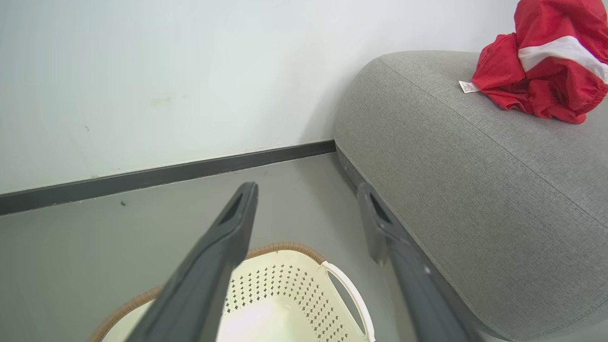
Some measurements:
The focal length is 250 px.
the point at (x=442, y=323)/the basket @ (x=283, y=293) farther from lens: basket @ (x=283, y=293)
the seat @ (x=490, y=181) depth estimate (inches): 13.4
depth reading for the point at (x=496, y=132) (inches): 13.9
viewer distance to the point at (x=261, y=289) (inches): 16.5
